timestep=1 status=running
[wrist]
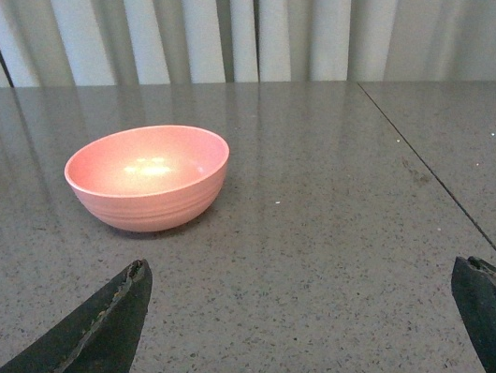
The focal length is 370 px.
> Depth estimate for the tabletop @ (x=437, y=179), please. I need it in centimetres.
38.8 cm.
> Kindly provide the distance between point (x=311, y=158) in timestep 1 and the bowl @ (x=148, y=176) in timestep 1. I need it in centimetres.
18.5 cm.
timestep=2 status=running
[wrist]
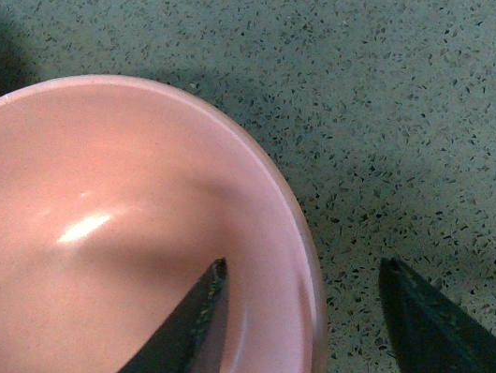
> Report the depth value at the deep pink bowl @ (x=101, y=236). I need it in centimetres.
15.7 cm.
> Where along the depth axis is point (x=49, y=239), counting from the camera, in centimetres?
15.4 cm.
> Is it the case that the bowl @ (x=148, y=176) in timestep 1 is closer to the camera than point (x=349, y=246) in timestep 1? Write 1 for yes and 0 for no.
0
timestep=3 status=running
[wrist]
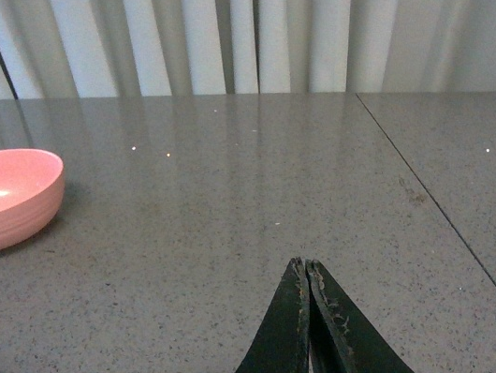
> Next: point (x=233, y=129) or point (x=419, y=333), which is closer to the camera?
Point (x=419, y=333).
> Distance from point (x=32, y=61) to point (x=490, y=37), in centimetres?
88.8 cm.
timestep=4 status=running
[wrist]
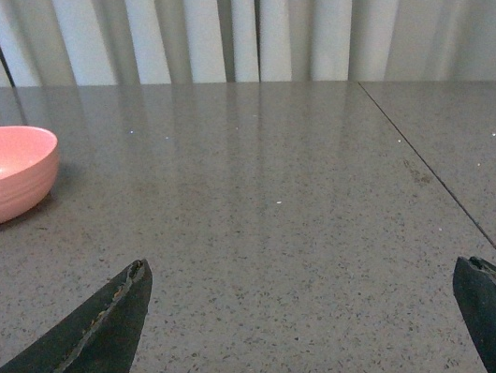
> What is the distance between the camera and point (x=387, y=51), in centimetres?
71.2 cm.
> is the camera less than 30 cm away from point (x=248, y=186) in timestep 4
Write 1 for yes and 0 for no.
0
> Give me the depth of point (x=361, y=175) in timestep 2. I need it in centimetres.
14.7 cm.
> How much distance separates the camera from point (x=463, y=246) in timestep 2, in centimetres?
13.3 cm.
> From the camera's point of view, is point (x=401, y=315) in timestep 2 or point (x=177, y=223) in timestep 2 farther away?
Point (x=177, y=223) in timestep 2.
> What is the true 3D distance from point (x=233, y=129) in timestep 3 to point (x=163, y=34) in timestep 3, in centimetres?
26.8 cm.
